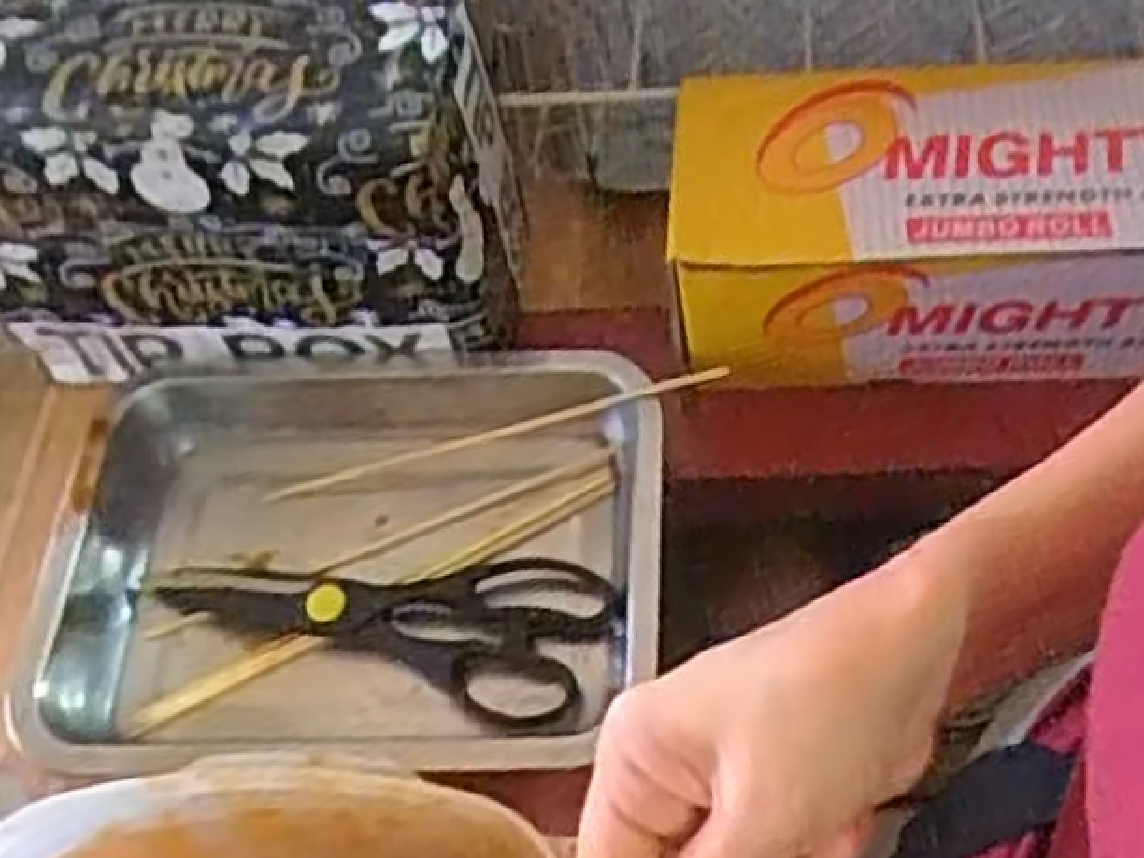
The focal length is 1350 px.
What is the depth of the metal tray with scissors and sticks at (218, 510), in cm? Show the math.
Endpoints: (40, 575), (660, 571)
True size ≈ 27.0 cm
Size in the image = √((660 - 40)² + (575 - 571)²) = 620 px
Depth = focal length × true size / size in the image = 1350 × 27.0 / 620 = 58.8 cm
